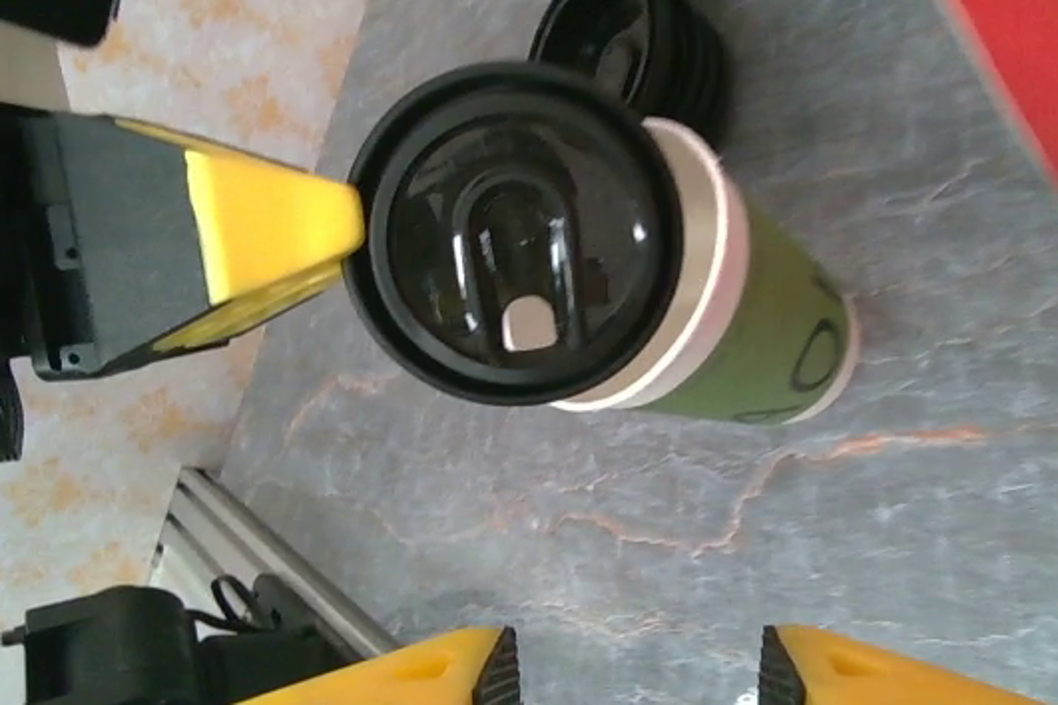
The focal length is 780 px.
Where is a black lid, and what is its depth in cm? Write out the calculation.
Pixel: (519, 196)
Endpoints: (513, 64), (513, 403)
Span in pixels = 403 − 64 = 339 px
Real span ≈ 8.4 cm
Distance from the camera = focal length × real span / span in pixels = 780 × 8.4 / 339 = 19.3 cm
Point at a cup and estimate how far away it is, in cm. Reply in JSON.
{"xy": [754, 345], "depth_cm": 22.7}
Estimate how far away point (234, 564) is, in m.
0.581
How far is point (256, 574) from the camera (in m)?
0.554
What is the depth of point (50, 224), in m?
0.184
